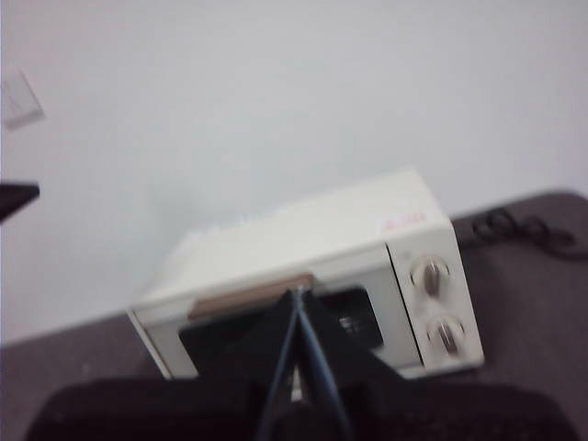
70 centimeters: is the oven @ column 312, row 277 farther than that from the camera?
No.
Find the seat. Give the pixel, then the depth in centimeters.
Can't see any seat.
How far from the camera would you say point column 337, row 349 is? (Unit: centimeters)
9.2 centimeters.
